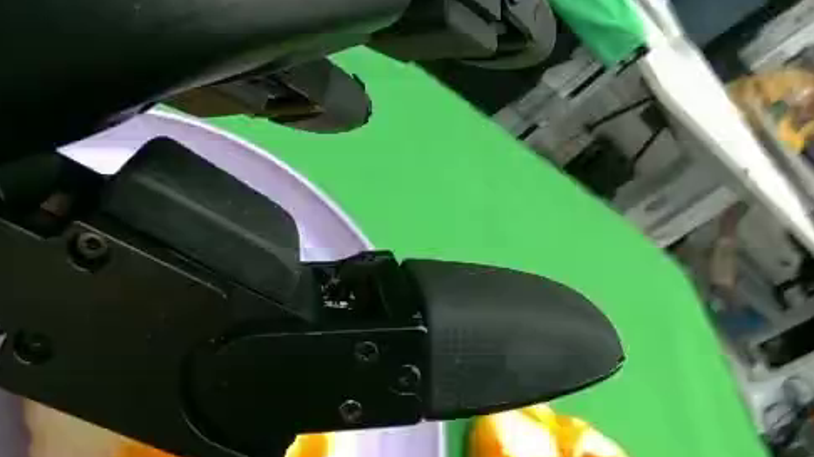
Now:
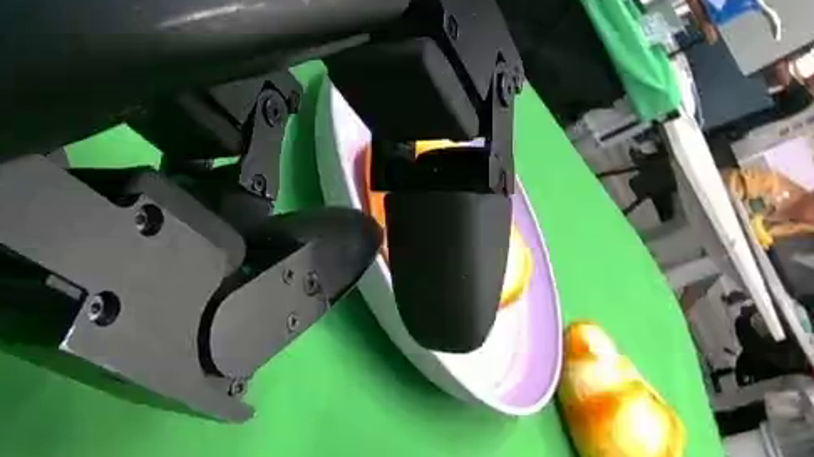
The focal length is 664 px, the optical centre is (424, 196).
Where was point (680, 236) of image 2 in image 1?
[693, 173]
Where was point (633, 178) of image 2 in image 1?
[642, 112]
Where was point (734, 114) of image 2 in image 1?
[729, 22]
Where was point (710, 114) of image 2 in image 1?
[703, 28]
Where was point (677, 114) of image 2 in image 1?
[647, 48]
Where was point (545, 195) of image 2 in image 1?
[454, 218]
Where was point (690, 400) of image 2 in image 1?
[710, 402]
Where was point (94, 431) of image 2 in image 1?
out of view
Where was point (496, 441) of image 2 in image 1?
out of view
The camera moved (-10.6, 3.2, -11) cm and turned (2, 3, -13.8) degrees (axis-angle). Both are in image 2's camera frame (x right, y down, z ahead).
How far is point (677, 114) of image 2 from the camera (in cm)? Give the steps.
Same point in image 1: (647, 48)
Lens distortion: small
With the camera's turn undone = (647, 48) rotated by (-2, -3, 13.8) degrees = (633, 126)
Shift in x = 633 - 677 = -44 px
Pixels from centre = 633 - 424 = 209 px
Depth = (focal length * move right - pixels from centre * move ahead) / shift = (664 * (-10.6) - 209 * (-11)) / (-44) = (-7038.4 - (-2299)) / (-44) = -4739.4 / (-44) = 107.7 cm
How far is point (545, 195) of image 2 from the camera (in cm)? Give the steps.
Same point in image 1: (454, 218)
Lens distortion: small
With the camera's turn undone = (454, 218) rotated by (-2, -3, 13.8) degrees = (411, 243)
Shift in x = 411 - 545 = -134 px
Pixels from centre = 411 - 424 = -13 px
Depth = (focal length * move right - pixels from centre * move ahead) / shift = (664 * (-10.6) - (-13) * (-11)) / (-134) = (-7038.4 - 143) / (-134) = -7181.4 / (-134) = 53.6 cm
